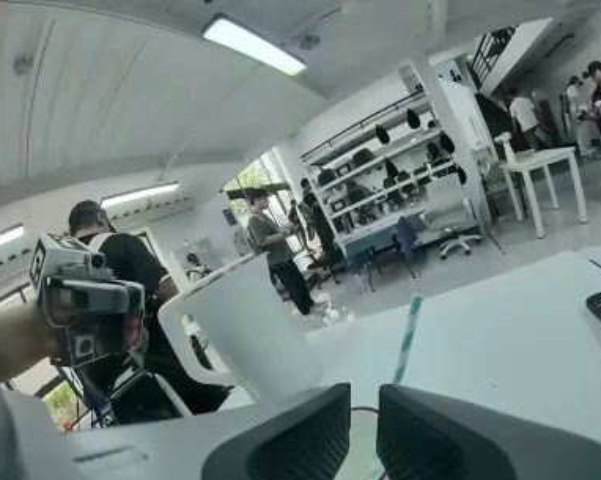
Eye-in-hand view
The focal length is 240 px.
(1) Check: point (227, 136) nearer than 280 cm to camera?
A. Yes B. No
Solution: B.
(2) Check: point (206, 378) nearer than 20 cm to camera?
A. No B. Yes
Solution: A.
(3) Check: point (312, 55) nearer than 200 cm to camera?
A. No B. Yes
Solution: A.
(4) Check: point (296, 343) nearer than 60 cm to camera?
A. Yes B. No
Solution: A.
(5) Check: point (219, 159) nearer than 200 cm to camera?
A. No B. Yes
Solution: A.
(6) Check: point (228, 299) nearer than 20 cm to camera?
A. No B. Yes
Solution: A.
